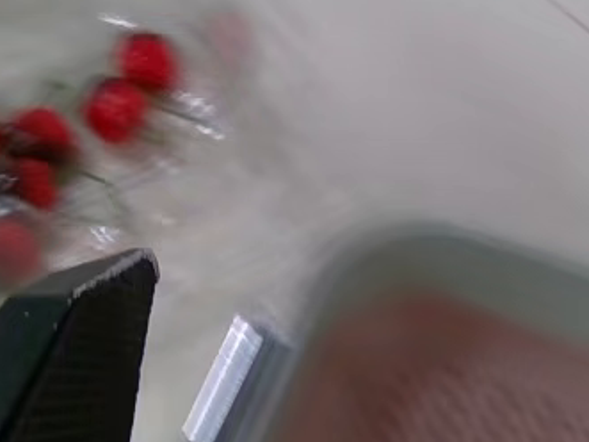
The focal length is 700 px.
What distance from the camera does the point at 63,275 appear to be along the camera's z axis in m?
0.088

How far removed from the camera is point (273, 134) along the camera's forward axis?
33.1 centimetres

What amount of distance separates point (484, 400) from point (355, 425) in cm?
4.5

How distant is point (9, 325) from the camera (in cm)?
7.2

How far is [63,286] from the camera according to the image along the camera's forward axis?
3.10 inches

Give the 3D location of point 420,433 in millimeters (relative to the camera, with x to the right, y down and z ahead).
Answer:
(43, 71, 231)

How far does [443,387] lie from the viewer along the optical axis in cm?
23.6

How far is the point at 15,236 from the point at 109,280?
243mm

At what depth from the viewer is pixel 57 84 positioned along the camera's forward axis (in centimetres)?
35.0

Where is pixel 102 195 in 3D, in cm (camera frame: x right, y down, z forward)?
(-8.6, -1.1, 32.0)

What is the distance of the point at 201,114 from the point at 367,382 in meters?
0.162

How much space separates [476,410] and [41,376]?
19.5 cm

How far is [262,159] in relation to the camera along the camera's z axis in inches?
12.69

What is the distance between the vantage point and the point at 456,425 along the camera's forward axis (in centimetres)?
23.1

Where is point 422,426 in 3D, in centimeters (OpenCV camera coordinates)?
(4.3, 6.9, 23.2)

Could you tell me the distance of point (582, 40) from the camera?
368 millimetres
